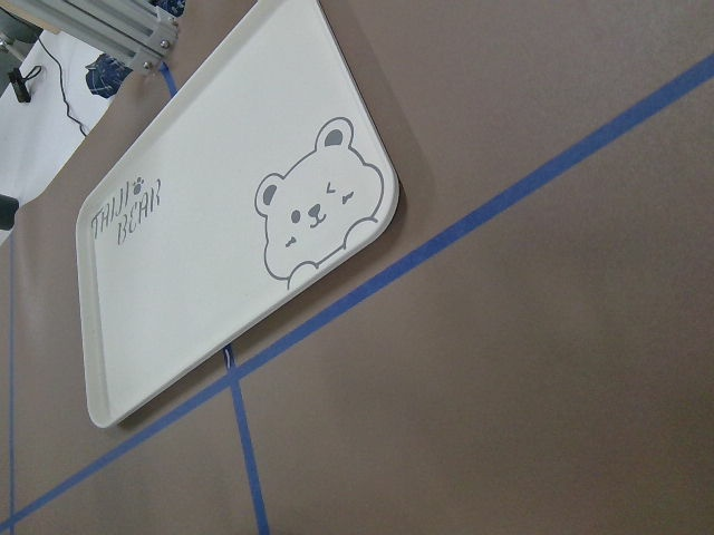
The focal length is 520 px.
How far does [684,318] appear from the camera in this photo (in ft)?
0.73

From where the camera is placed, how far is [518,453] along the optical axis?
0.25 metres

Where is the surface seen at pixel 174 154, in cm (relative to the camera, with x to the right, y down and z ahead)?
(-18.1, -11.0, 50.7)

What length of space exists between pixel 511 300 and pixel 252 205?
0.756 ft

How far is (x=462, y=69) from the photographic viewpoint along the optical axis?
317 mm

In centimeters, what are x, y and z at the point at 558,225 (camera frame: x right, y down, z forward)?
(10.2, -2.0, 26.3)

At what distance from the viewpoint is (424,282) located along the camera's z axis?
0.30 m

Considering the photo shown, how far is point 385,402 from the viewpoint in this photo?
304mm

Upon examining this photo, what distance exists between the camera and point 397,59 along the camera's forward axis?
35.2cm

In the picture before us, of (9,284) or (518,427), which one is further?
(9,284)

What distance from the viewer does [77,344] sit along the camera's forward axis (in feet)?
1.82

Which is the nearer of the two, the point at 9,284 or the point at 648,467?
the point at 648,467

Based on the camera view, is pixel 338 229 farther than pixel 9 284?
No

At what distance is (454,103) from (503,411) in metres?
0.18

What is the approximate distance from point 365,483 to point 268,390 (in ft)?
0.33

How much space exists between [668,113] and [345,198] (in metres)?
0.19

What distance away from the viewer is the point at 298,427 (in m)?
0.34

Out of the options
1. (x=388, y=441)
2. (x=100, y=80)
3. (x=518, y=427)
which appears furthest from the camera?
(x=100, y=80)

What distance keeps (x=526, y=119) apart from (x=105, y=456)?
461mm

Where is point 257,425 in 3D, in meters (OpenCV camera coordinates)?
(-0.072, 0.113, 0.365)

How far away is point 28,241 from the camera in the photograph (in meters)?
0.70

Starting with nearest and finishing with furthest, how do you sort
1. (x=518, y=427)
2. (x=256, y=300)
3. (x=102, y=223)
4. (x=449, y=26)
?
(x=518, y=427)
(x=449, y=26)
(x=256, y=300)
(x=102, y=223)

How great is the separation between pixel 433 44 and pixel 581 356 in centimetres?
21.6
